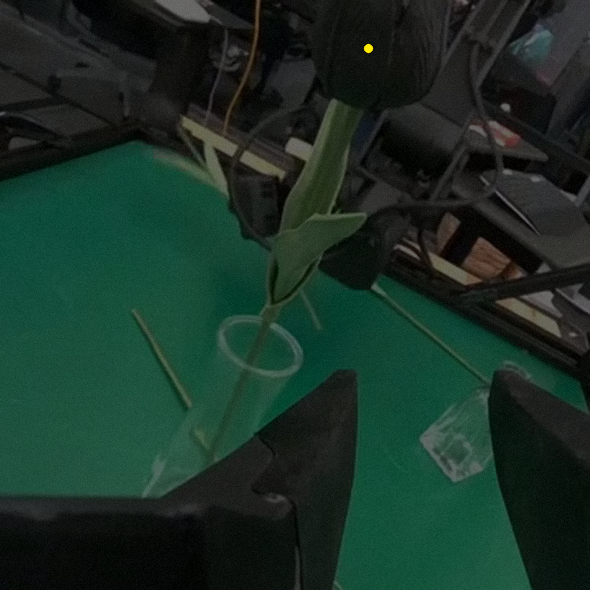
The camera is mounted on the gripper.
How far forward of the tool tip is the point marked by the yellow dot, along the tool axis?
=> 0.052 m or so.
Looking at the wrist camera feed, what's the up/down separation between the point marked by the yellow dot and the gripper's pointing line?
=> Target offset 0.070 m up.
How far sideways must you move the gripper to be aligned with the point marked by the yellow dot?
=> From here, 0.011 m to the left.
